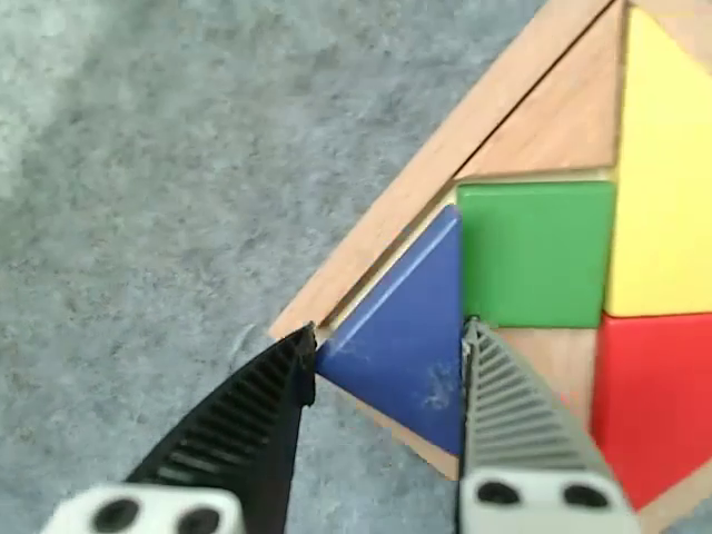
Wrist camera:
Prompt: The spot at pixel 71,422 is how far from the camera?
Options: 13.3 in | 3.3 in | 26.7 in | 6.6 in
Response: 6.6 in

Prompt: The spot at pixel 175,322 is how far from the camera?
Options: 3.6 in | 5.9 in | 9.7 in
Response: 5.9 in

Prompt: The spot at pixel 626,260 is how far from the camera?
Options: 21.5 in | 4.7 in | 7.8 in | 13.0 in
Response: 4.7 in

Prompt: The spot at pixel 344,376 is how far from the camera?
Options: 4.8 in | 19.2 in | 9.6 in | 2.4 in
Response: 4.8 in

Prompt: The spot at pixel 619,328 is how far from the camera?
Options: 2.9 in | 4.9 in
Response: 4.9 in

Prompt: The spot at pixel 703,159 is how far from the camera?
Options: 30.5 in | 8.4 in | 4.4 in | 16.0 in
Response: 4.4 in

